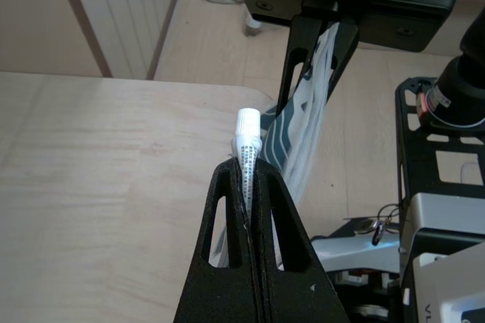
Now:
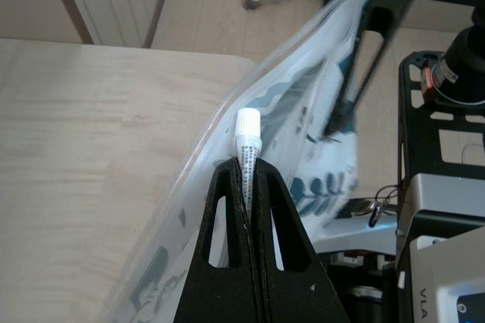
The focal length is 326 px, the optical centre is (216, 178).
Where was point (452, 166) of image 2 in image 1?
[449, 185]
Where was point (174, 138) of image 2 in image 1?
[189, 163]
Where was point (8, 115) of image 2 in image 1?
[35, 143]
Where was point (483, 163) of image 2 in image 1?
[480, 182]
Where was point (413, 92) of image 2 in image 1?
[409, 116]
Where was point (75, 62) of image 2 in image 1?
[96, 94]
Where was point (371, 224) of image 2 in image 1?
[374, 242]
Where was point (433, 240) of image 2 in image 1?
[435, 257]
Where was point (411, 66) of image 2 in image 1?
[407, 91]
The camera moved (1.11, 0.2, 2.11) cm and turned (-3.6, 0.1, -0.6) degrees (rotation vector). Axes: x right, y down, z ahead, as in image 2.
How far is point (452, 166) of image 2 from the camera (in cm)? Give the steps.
Match in image 1: (449, 185)
Lens distortion: small
Corrected for the turn = (449, 185) rotated by (3.6, -0.1, 0.6) degrees = (448, 167)
Shift in x = 448 - 452 = -4 px, too small to triangulate
Estimated depth: about 43.5 cm
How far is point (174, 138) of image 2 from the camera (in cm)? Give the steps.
Match in image 1: (189, 163)
Lens distortion: small
Corrected for the turn = (189, 163) rotated by (3.6, -0.1, 0.6) degrees = (189, 142)
Shift in x = 189 - 174 = 15 px
Pixels from centre = 189 - 216 = -27 px
Depth = (focal length * move right - pixels from centre * move ahead) / shift = (326 * 1.11 - (-27) * 2.11) / 15 = (361.86 - (-56.97)) / 15 = 418.83 / 15 = 27.9 cm
